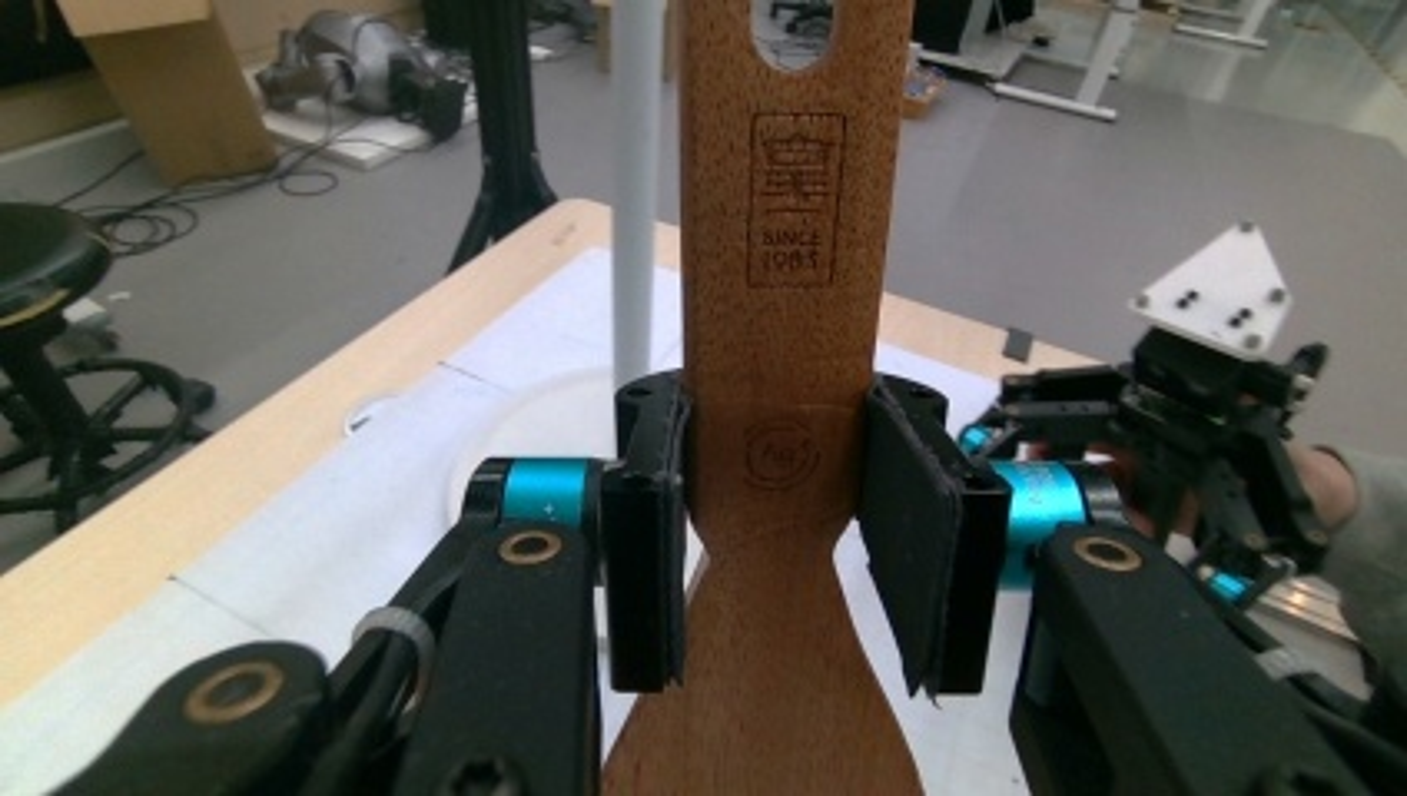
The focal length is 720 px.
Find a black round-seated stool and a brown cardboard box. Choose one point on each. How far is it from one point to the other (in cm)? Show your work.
Black round-seated stool: pixel (84, 452), depth ≈ 107.1 cm
Brown cardboard box: pixel (154, 41), depth ≈ 165.2 cm
Gap across the image ≈ 96.9 cm
Depth gap = 165.2 - 107.1 = 58.1 cm
Straight-line distance = √(gap across the image² + depth gap²) = √(96.9² + 58.1²) = 113.0 cm
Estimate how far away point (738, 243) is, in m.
0.089
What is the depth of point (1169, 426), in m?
0.317
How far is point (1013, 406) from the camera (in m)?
0.359
